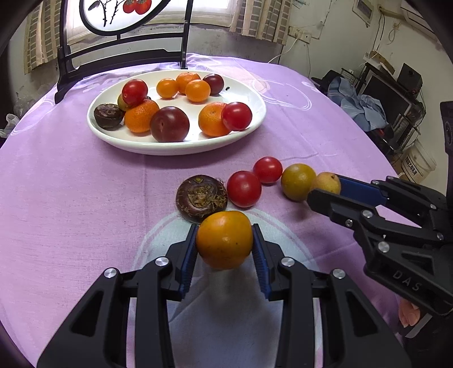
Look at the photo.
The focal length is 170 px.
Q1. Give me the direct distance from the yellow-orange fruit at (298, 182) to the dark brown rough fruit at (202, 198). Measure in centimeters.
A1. ~8.9 cm.

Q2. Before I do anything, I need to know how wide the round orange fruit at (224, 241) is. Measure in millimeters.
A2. ~35 mm.

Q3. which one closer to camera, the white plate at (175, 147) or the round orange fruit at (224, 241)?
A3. The round orange fruit.

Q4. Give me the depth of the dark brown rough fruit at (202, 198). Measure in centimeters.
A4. ~13.0 cm.

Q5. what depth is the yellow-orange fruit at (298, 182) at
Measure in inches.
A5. ~6.0 in.

